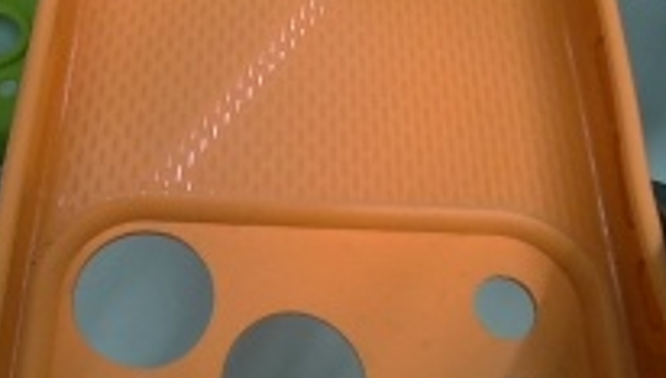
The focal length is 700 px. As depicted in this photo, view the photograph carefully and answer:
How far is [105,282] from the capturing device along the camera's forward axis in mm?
158

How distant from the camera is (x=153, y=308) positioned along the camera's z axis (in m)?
0.157

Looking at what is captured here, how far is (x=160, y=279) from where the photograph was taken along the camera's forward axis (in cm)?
16.0

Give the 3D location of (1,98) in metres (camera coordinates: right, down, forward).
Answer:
(-0.077, -0.021, 0.155)

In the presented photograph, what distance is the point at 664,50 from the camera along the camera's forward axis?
8.22 inches

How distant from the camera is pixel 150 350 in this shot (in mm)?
154

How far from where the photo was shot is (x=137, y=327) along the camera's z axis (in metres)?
0.155

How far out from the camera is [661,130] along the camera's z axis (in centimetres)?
19.9

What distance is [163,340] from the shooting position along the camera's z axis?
15.5cm

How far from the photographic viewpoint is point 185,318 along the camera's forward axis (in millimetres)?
159
